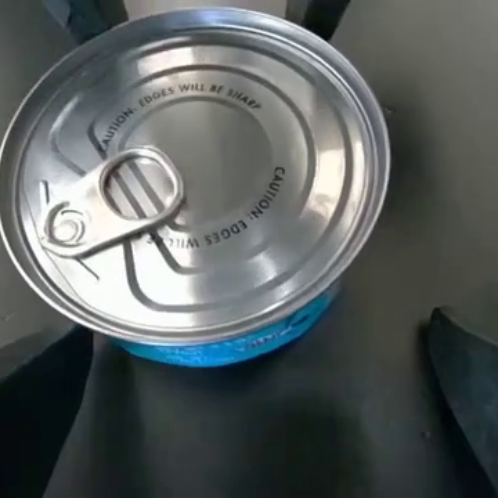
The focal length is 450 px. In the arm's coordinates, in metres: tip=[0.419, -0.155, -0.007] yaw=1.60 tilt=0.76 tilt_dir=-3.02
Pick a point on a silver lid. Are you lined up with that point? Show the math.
Silver lid: pixel (190, 174)
Going straight down, the gripper lands at: (263, 331)
Gap right in the image ≈ -0.013 m
Gap up in the image ≈ 0.024 m
Image right, in the arm's axes = (cos(yaw), sin(yaw)) = (cos(1.60), sin(1.60)) = (-0.029, 1.000)
Image up, in the arm's axes = (-sin(yaw), cos(yaw)) = (-1.000, -0.029)
Move = gap right · image right + gap up · image up = -0.013 · (-0.029, 1.000) + 0.024 · (-1.000, -0.029) = (-0.024, -0.014) m
Target = tip + move = (0.419, -0.155) + (-0.024, -0.014) = (0.395, -0.169) m
Distance to move = √((-0.024)² + (-0.014)²) = 0.028 m
Lined up (within 0.02 m)? 0.028 ≥ 0.02, so no
